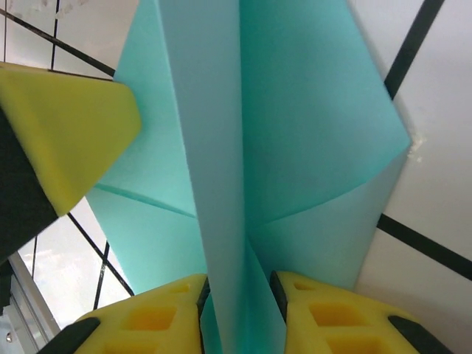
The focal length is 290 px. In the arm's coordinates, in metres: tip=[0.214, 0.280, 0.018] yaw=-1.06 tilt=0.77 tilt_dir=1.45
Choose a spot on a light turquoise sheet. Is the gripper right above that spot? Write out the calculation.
Light turquoise sheet: pixel (312, 117)
Going straight down, the gripper lands at: (242, 287)
Offset right in the picture ≈ 0.022 m
Offset up in the picture ≈ 0.052 m
Picture right, in the arm's axes = (cos(yaw), sin(yaw)) = (cos(-1.06), sin(-1.06)) = (0.489, -0.872)
Picture up, in the arm's axes = (-sin(yaw), cos(yaw)) = (0.872, 0.489)
Move = offset right × picture right + offset up × picture up = 0.022 × (0.489, -0.872) + 0.052 × (0.872, 0.489) = (0.056, 0.006) m
Target = tip + move = (0.214, 0.280) + (0.056, 0.006) = (0.270, 0.286) m
Distance to move = √(0.056² + 0.006²) = 0.056 m
Lined up (within 0.02 m)? 0.056 ≥ 0.02, so no
